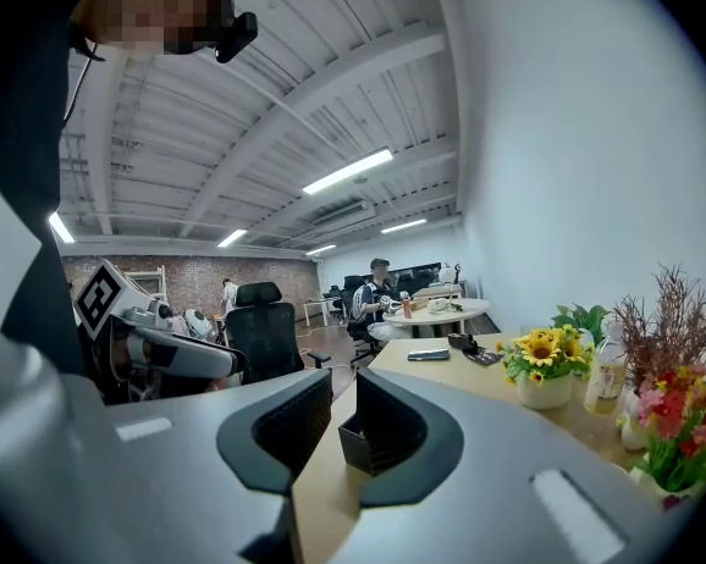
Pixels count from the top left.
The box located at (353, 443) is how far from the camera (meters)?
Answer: 0.25 m.
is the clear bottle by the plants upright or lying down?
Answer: standing upright
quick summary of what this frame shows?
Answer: A wide-angle view from a gripper over a desk in an office workshop, with potted flowers on the right, an empty office chair, and people working in the background.
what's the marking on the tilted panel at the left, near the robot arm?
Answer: It's a black square marker with a white blocky pattern, like a fiducial tag.
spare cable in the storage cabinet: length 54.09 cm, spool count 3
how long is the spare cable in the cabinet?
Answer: The spare cable is 54.09 cm long.
